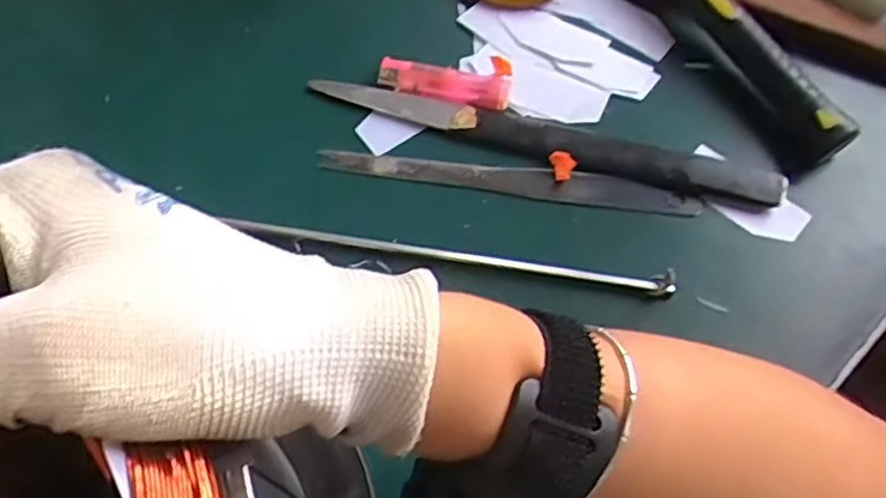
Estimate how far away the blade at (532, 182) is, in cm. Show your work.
Edge pixels: (320, 158), (700, 202)
Actual span parallel to the image plane ~ 21.2 cm
Apparent span = sqrt((700 - 320)**2 + (202 - 158)**2) = 383 px
Focal length ~ 710 px
Distance from the camera = focal length * actual span / apparent span = 710 * 21.2 / 383 = 39.3 cm
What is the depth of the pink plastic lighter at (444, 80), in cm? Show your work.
Edge pixels: (377, 82), (511, 85)
Actual span parallel to the image plane ~ 7.8 cm
Apparent span = sqrt((511 - 377)**2 + (85 - 82)**2) = 134 px
Distance from the camera = focal length * actual span / apparent span = 710 * 7.8 / 134 = 41.3 cm
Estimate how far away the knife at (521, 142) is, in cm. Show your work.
Edge pixels: (313, 90), (784, 194)
Actual span parallel to the image plane ~ 27.1 cm
Apparent span = sqrt((784 - 313)**2 + (194 - 90)**2) = 482 px
Distance from the camera = focal length * actual span / apparent span = 710 * 27.1 / 482 = 39.9 cm
